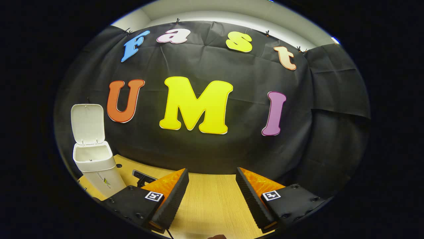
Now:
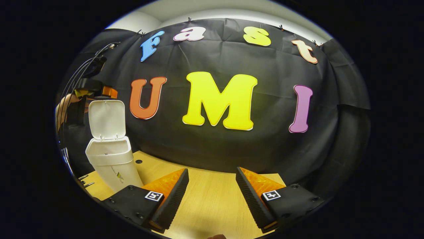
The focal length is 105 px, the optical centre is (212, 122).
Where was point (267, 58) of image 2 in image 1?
[245, 64]
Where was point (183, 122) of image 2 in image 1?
[159, 126]
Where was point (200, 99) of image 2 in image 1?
[177, 104]
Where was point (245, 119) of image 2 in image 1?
[220, 124]
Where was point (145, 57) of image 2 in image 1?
[126, 58]
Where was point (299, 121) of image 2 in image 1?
[272, 125]
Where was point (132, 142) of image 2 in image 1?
[112, 147]
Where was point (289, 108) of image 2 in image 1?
[262, 113]
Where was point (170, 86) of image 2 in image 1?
[147, 90]
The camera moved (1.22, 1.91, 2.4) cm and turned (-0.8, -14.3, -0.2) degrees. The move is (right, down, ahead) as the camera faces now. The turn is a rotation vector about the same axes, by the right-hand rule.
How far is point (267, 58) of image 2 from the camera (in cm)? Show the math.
Match in image 1: (245, 64)
Lens distortion: too large to triangulate
Estimated depth ≈ 47.4 cm
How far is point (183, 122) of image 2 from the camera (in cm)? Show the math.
Match in image 1: (159, 126)
Lens distortion: too large to triangulate
Estimated depth ≈ 59.6 cm
